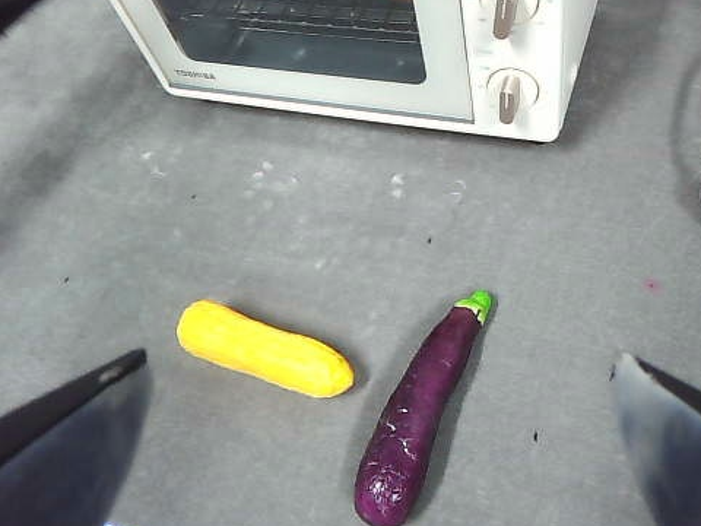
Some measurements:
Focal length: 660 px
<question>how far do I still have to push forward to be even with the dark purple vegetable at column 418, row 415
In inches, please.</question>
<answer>about 8.1 inches</answer>
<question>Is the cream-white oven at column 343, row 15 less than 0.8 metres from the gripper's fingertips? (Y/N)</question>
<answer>Y</answer>
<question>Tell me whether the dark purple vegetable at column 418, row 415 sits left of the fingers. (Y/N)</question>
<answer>N</answer>
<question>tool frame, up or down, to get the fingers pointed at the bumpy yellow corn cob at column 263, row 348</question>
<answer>down</answer>
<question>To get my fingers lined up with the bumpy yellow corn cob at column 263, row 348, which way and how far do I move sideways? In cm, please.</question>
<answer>7.8 centimetres left</answer>
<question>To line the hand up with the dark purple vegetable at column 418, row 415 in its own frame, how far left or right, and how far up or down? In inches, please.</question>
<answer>0.8 inches right; 6.4 inches down</answer>
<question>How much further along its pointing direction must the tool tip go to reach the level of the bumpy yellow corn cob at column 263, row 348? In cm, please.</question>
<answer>about 26.0 centimetres</answer>
